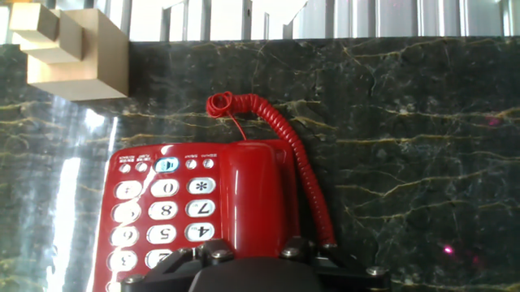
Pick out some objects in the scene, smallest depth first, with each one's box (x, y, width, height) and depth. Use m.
- wooden block: [10, 3, 48, 40], 0.239 m
- wooden block: [20, 11, 63, 53], 0.269 m
- wooden block: [28, 9, 100, 92], 0.295 m

